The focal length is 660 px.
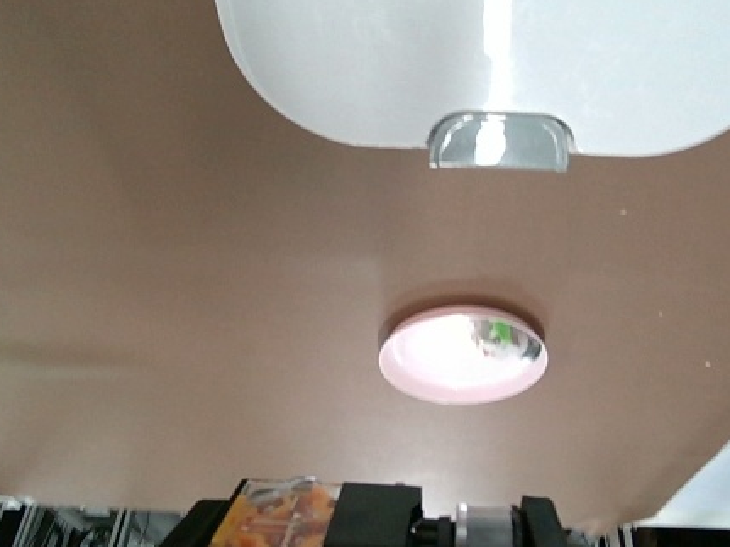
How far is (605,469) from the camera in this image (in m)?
0.973

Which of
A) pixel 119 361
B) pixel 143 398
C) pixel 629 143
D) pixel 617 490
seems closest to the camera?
pixel 629 143

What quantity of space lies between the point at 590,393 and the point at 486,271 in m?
0.282

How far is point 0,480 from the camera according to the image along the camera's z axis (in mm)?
1152

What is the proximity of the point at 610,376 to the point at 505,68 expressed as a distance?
574 mm

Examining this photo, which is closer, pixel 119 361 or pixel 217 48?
pixel 217 48

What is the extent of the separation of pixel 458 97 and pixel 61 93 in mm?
333

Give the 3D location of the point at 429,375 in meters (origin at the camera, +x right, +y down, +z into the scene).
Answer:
(0.074, 0.116, 0.740)

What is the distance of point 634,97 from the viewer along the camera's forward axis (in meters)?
0.271

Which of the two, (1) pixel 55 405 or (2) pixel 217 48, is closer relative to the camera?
(2) pixel 217 48

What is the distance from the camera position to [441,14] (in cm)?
24.8

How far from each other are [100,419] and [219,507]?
2.813 ft

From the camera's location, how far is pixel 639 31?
0.810 ft

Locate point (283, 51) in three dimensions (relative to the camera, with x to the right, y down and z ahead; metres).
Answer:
(-0.032, -0.088, 0.266)

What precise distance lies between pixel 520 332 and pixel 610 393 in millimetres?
206

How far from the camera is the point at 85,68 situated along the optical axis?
466mm

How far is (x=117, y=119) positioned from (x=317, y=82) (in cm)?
27.8

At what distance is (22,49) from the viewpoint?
18.05 inches

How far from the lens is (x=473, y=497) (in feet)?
3.578

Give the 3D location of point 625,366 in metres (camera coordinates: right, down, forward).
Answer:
(0.300, 0.107, 0.729)

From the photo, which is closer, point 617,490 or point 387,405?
point 387,405

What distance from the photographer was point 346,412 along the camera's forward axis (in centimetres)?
86.2

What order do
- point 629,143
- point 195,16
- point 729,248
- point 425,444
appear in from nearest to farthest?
point 629,143 → point 195,16 → point 729,248 → point 425,444
